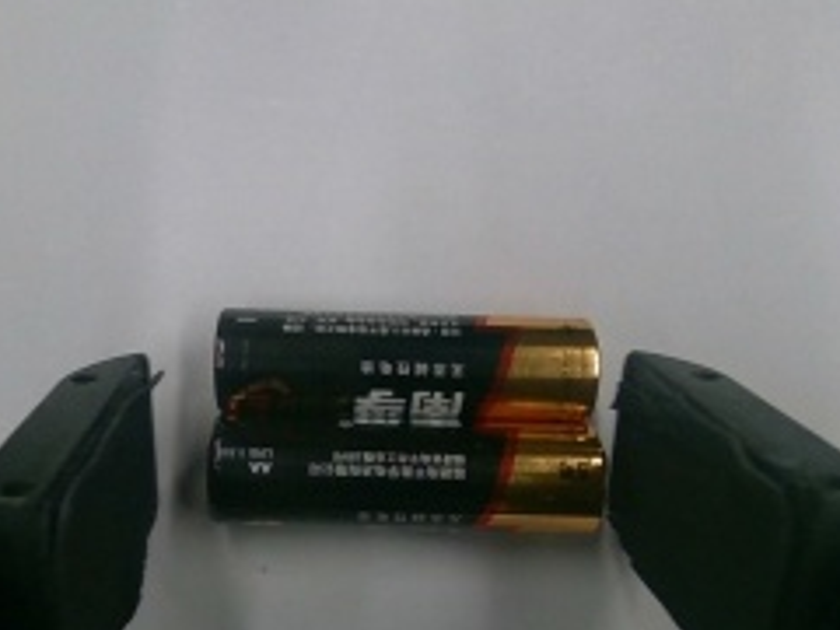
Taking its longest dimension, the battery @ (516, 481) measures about 48 millimeters.
